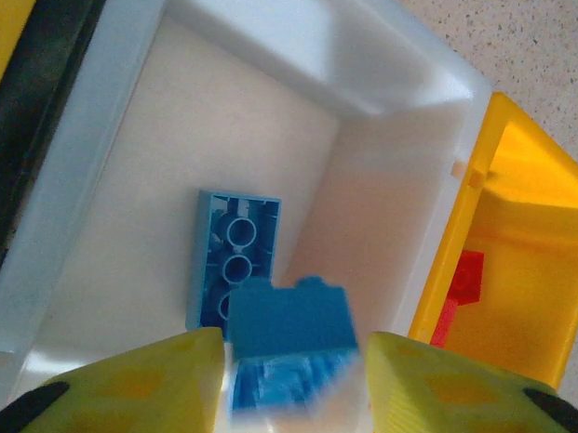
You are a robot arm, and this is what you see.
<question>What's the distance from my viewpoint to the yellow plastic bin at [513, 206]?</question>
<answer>approximately 21.8 centimetres</answer>
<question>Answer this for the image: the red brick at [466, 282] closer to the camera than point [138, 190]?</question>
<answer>no</answer>
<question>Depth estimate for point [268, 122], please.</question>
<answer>approximately 17.8 centimetres</answer>
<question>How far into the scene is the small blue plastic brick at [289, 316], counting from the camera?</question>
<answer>approximately 9.6 centimetres</answer>
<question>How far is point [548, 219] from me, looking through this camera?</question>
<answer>approximately 19.9 centimetres</answer>
